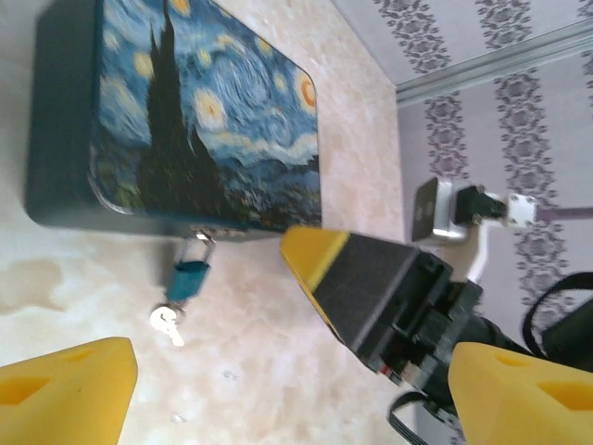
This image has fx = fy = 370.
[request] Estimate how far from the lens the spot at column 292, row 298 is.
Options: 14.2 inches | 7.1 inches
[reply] 14.2 inches
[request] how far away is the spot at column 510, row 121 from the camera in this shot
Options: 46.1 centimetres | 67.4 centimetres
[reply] 67.4 centimetres
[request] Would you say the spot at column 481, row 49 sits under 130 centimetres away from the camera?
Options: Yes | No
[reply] Yes
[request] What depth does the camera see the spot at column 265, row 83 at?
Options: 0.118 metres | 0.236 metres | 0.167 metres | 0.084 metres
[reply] 0.236 metres
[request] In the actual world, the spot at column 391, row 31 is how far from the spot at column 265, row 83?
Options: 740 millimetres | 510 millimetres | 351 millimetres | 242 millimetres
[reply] 510 millimetres
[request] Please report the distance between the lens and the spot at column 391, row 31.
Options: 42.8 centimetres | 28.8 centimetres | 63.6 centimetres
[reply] 63.6 centimetres
